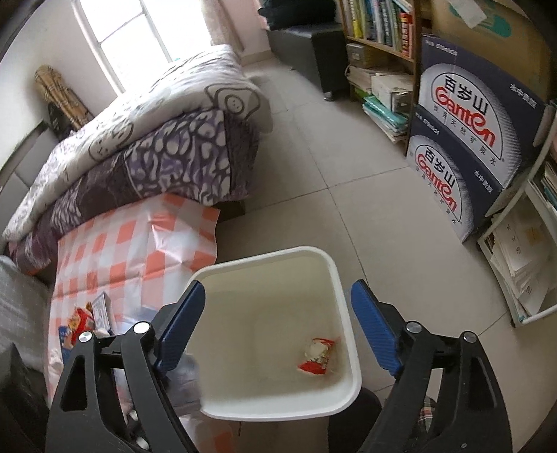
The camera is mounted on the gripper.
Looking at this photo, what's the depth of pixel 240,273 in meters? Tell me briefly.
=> From where the picture was taken, pixel 240,273 is about 0.320 m away.
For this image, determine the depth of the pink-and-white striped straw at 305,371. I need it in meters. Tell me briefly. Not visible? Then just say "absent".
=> absent
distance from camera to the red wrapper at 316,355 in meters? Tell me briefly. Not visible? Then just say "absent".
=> The red wrapper at 316,355 has a depth from the camera of 0.387 m.
